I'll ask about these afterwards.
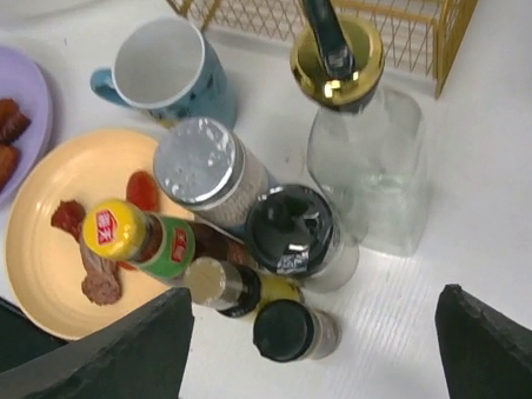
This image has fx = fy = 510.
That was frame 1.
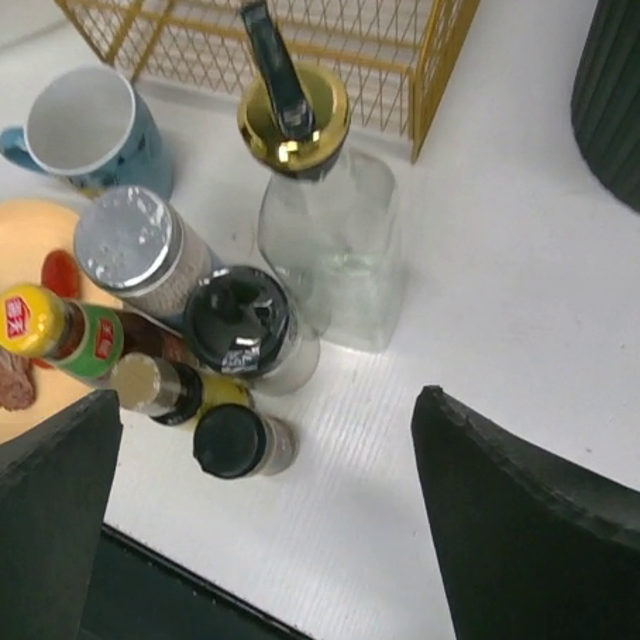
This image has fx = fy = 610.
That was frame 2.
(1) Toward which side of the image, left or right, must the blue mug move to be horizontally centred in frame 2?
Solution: right
